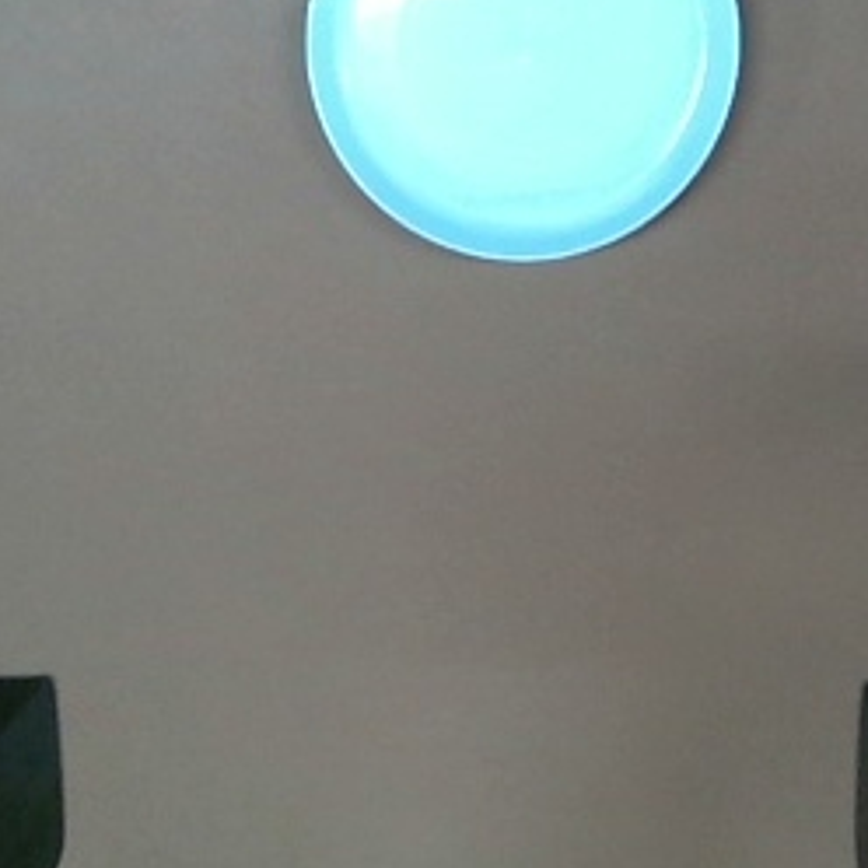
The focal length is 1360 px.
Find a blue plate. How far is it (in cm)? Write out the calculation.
Location: (519, 12)
Opposite edges: (309, 42), (736, 42)
Span in pixels = 736 − 309 = 427 px
Actual span ≈ 18.3 cm
Distance = focal length × actual span / span in pixels = 1360 × 18.3 / 427 = 58.3 cm
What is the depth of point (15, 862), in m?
0.14
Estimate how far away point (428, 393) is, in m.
0.62
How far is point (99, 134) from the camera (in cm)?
61.0
